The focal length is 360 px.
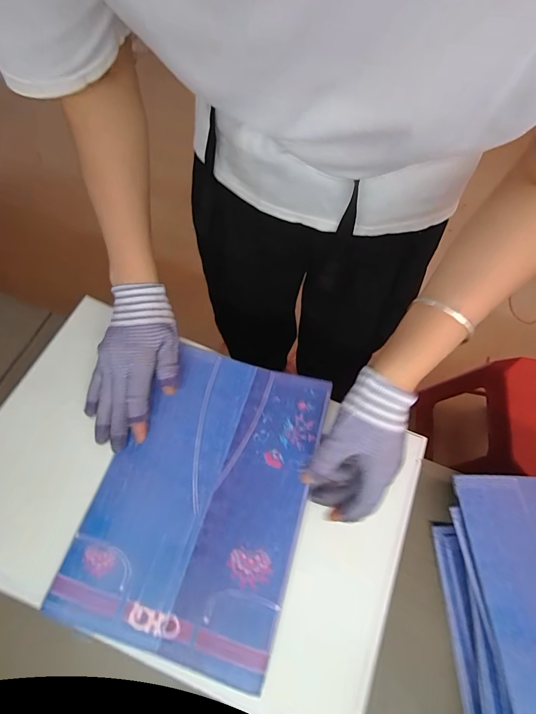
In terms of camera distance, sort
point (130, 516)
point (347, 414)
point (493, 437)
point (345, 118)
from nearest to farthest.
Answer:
point (345, 118)
point (347, 414)
point (130, 516)
point (493, 437)

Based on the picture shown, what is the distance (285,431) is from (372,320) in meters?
0.299

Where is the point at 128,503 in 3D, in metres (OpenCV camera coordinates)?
(-0.139, 0.145, 0.357)

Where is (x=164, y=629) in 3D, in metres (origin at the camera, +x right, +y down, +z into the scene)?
(-0.092, 0.241, 0.318)

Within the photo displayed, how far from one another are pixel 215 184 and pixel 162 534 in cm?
41.8

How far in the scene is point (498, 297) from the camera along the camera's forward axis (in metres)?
0.305

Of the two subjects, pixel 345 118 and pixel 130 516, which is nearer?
pixel 345 118

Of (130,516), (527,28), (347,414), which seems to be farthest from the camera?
(130,516)

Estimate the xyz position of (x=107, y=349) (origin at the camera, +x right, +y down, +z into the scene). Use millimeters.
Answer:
(-166, -8, 374)

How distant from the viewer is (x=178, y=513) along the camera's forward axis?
35.7 cm

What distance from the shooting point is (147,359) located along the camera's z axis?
0.367 metres

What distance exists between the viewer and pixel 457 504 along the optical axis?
35.9 centimetres

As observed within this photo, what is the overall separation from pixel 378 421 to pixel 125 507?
25.7cm

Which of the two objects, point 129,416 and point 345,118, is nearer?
point 345,118

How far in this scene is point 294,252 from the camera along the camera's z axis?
20.39 inches

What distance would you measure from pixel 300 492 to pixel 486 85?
0.335 meters

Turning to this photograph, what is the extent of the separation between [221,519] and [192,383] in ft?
0.476

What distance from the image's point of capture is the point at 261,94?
0.225 meters

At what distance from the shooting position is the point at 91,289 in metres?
2.335

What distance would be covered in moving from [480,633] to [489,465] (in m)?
0.502

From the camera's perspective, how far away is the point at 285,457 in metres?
0.374

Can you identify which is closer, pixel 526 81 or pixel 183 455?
pixel 526 81

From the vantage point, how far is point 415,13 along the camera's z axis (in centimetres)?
16.1
